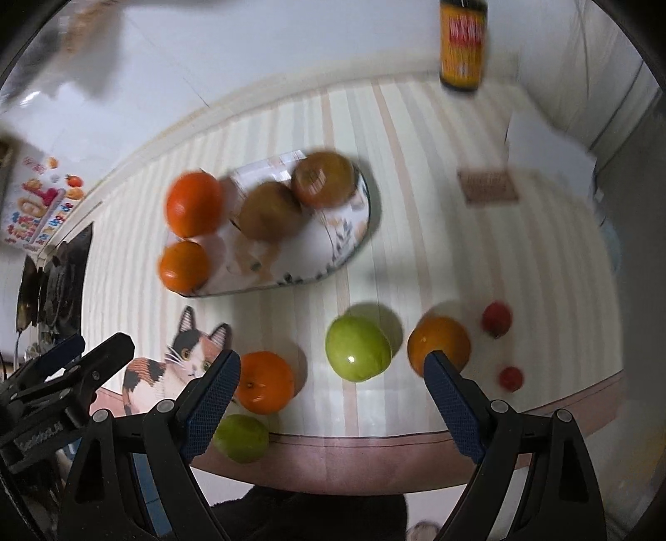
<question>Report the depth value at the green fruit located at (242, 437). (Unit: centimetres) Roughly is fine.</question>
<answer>Approximately 20 cm.</answer>
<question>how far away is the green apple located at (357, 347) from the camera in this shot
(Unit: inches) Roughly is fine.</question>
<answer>Roughly 8 in from the viewpoint.</answer>
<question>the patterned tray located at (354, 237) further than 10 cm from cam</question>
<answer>Yes</answer>
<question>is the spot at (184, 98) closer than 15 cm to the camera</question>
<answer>No</answer>
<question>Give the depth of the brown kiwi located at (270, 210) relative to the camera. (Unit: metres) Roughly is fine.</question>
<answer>0.23 m, roughly.</answer>
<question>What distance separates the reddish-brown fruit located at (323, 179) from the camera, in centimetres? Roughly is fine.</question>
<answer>Approximately 22 cm.</answer>
